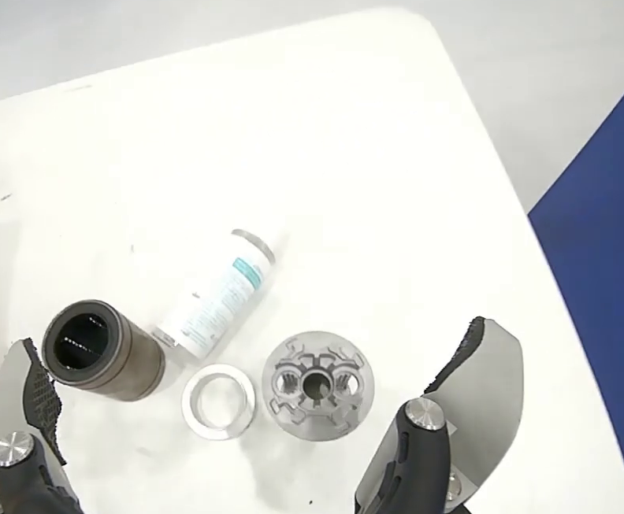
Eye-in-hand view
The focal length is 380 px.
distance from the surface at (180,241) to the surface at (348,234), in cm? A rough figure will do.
14
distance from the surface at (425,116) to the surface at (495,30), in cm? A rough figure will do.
134
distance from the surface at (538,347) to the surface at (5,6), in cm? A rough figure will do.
260
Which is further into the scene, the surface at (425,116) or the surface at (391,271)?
surface at (425,116)
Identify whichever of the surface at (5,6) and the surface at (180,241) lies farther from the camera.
surface at (5,6)
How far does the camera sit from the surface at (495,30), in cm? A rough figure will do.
141
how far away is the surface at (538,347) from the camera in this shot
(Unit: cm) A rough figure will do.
26
